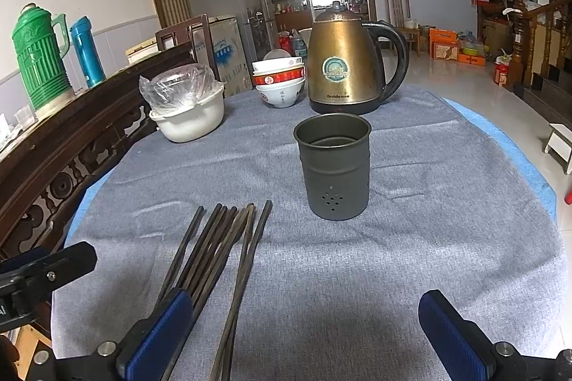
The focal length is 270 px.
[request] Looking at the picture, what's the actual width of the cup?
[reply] 2.8in.
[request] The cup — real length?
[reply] 4.9in.
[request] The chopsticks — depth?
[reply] 10.9in.
